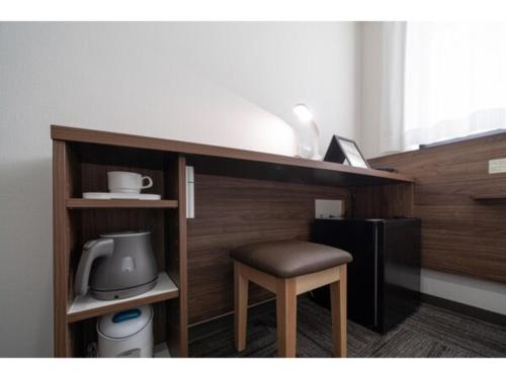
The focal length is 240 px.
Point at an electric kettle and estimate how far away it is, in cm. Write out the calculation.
Position in the image: (116, 266)
Edge pixels: (74, 282), (152, 253)
Size in the image = sqrt((152 - 74)^2 + (282 - 253)^2) = 83 px
True size ≈ 20.8 cm
Distance = focal length * true size / size in the image = 240 * 20.8 / 83 = 60.1 cm
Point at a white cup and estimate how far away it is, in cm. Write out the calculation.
Position in the image: (127, 182)
Edge pixels: (107, 180), (152, 183)
Size in the image = sqrt((152 - 107)^2 + (183 - 180)^2) = 45 px
True size ≈ 11.6 cm
Distance = focal length * true size / size in the image = 240 * 11.6 / 45 = 61.9 cm
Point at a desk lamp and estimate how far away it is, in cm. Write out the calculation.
Position in the image: (312, 123)
Edge pixels: (301, 104), (321, 159)
Size in the image = sqrt((321 - 301)^2 + (159 - 104)^2) = 59 px
True size ≈ 26.6 cm
Distance = focal length * true size / size in the image = 240 * 26.6 / 59 = 108.2 cm
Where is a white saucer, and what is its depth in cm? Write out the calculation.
Position in the image: (120, 196)
Edge pixels: (83, 195), (161, 196)
Size in the image = sqrt((161 - 83)^2 + (196 - 195)^2) = 78 px
True size ≈ 18.3 cm
Distance = focal length * true size / size in the image = 240 * 18.3 / 78 = 56.3 cm
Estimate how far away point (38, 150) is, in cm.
72.4
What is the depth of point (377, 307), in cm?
90.0
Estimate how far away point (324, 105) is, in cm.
139.7
